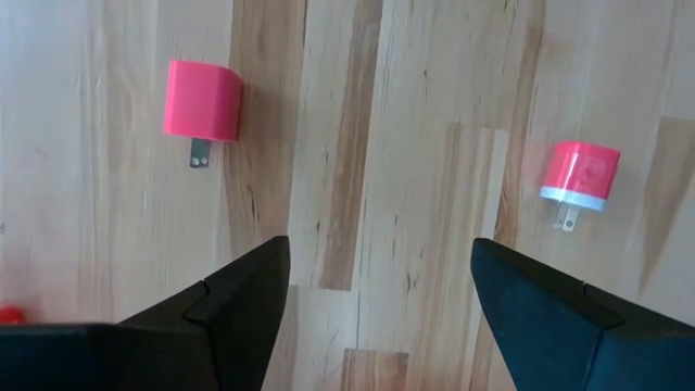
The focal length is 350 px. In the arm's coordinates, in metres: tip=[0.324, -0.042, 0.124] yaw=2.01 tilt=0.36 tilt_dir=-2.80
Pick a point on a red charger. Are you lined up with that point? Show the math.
Red charger: pixel (203, 85)
Where the gripper would land: (360, 229)
Gap right in the picture ≈ -0.082 m
Gap up in the picture ≈ 0.079 m
Picture right, in the arm's axes = (cos(yaw), sin(yaw)) = (cos(2.01), sin(2.01)) = (-0.425, 0.905)
Picture up, in the arm's axes = (-sin(yaw), cos(yaw)) = (-0.905, -0.425)
Move = gap right × picture right + gap up × picture up = -0.082 × (-0.425, 0.905) + 0.079 × (-0.905, -0.425) = (-0.037, -0.108) m
Target = tip + move = (0.324, -0.042) + (-0.037, -0.108) = (0.287, -0.150) m
Length of the move = √((-0.037)² + (-0.108)²) = 0.114 m
Lined up (within 0.02 m)? 0.114 ≥ 0.02, so no
